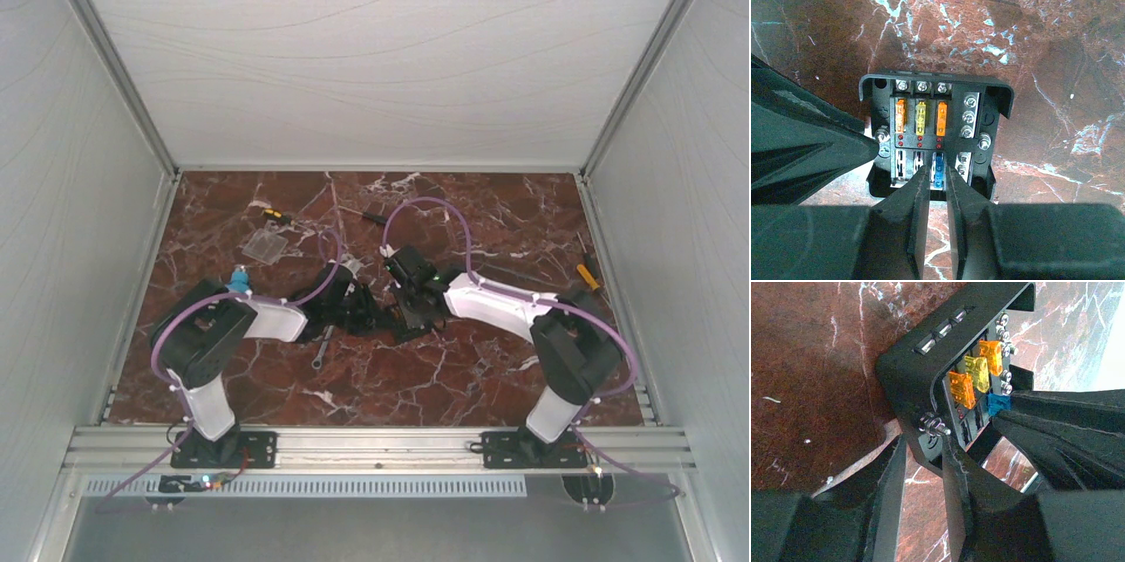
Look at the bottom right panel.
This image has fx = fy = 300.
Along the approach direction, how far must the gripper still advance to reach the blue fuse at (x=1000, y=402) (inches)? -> ~1.0 in
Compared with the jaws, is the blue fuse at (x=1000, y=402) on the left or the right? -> right
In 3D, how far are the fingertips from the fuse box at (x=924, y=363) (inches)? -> ~1.9 in
